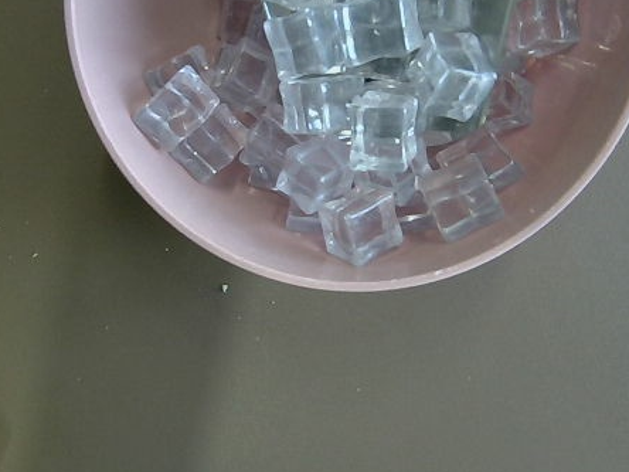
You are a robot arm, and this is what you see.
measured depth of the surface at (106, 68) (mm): 241
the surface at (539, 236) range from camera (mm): 328
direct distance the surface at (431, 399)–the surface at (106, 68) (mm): 223
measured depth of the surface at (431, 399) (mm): 340
